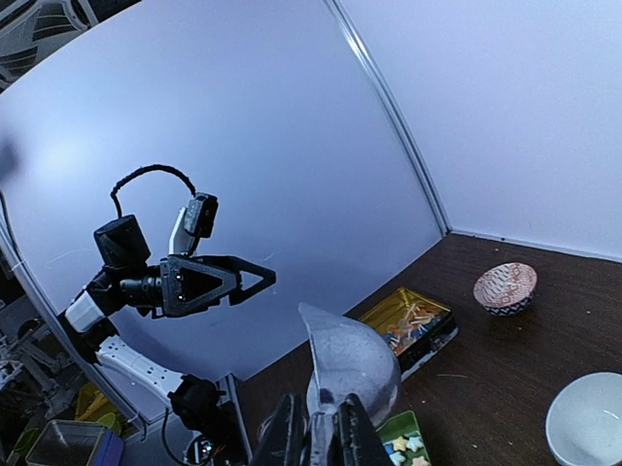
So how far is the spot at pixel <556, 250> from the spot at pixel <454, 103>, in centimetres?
~39.0 centimeters
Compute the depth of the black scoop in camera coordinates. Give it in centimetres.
This photo doesn't show any black scoop.
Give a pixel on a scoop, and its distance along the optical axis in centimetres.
<348, 353>, 11.6 centimeters
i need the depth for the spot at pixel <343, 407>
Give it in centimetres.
Somewhere near 8.0 centimeters.
